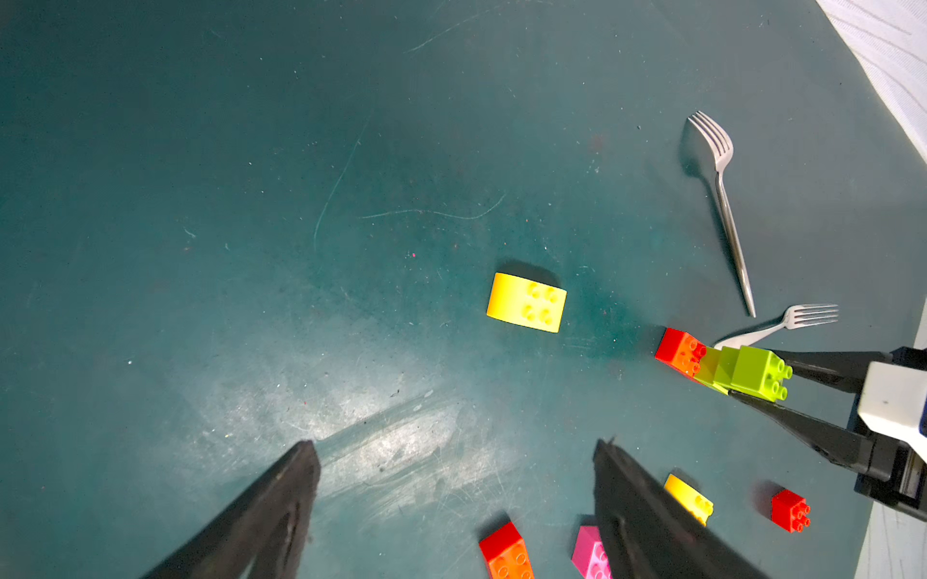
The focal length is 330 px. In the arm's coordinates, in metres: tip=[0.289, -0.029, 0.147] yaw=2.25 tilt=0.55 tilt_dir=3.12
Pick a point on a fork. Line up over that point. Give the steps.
Fork: pixel (727, 216)
Going straight down, the gripper lands at: (384, 347)
Error right in the picture: about 0.349 m
Error up in the picture: about 0.097 m
Picture right, in the arm's axes = (cos(yaw), sin(yaw)) = (cos(2.25), sin(2.25)) = (-0.628, 0.778)
Picture up, in the arm's axes = (-sin(yaw), cos(yaw)) = (-0.778, -0.628)
Move = error right * picture right + error up * picture up = 0.349 * (-0.628, 0.778) + 0.097 * (-0.778, -0.628) = (-0.295, 0.211) m
New position = tip + move = (0.289, -0.029) + (-0.295, 0.211) = (-0.006, 0.182) m
Length of the move = sqrt((-0.295)^2 + 0.211^2) = 0.363 m
Lined up before the move (within 0.02 m)? 0.363 >= 0.02, so no
